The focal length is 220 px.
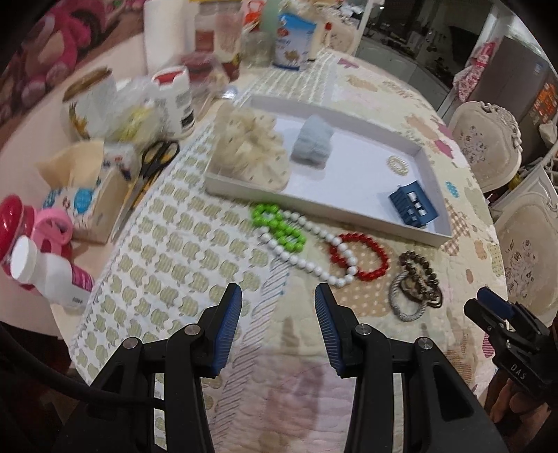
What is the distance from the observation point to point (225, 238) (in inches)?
8.79

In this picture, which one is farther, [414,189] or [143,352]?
[414,189]

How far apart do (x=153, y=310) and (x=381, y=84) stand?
86.2cm

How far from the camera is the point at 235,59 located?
0.355m

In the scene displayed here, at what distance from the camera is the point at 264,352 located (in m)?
0.176

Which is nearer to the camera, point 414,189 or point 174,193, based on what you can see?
point 174,193

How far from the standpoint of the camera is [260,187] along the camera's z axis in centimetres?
21.9

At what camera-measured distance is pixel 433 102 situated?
1689 mm

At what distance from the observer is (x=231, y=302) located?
9.8cm

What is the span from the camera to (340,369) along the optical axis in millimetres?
65

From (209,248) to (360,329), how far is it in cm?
17.5

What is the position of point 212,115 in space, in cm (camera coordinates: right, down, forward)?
(-11.9, -21.3, 32.8)

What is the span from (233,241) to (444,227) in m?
0.297

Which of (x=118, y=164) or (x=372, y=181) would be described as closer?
(x=118, y=164)

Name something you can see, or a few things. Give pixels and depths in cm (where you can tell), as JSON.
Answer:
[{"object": "green bead bracelet", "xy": [279, 227]}, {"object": "white bead necklace", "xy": [307, 258]}, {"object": "pale blue hair clip", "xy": [312, 143], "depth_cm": 26.0}, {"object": "tissue box", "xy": [91, 195]}, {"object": "red bead bracelet", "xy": [366, 256]}, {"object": "small pearl ring", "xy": [398, 164]}]

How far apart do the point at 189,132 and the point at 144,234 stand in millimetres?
180

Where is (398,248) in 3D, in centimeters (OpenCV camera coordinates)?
(15.4, 1.9, 24.8)

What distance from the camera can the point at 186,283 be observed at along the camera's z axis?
0.637 feet
